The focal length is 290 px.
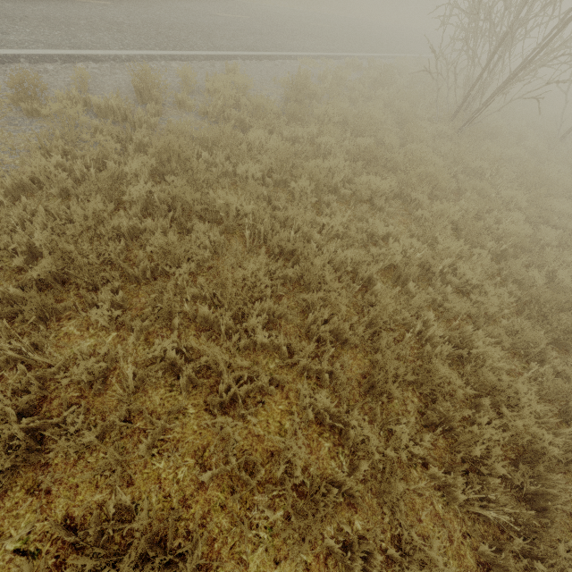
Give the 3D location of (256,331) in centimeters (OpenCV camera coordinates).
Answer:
(-35, 53, 333)

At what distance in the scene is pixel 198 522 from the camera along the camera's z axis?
2.35 m

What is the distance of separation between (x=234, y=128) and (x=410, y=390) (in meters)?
6.33

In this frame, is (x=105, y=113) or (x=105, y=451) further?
(x=105, y=113)

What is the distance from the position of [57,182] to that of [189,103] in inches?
138

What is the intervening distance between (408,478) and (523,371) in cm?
237

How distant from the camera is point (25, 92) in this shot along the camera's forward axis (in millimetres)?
4797

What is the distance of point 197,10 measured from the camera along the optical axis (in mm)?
11117

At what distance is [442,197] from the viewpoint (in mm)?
6535

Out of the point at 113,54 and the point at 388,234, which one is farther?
the point at 113,54

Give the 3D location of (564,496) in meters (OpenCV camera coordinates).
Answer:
(2.68, 2.03, 2.75)

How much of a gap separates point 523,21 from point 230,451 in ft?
43.6

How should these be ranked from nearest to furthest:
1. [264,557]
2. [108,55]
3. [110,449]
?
[110,449], [264,557], [108,55]

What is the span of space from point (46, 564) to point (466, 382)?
4.33 meters

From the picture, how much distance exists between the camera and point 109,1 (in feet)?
30.2

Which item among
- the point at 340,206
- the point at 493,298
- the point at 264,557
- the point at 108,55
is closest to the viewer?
the point at 264,557

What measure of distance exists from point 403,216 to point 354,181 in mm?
1273

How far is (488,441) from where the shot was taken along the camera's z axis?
3.12 metres

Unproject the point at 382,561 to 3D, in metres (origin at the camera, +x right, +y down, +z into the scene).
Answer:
(0.84, 2.37, 2.46)

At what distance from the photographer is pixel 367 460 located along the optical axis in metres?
2.93

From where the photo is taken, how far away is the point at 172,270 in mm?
3459

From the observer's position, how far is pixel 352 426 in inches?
118
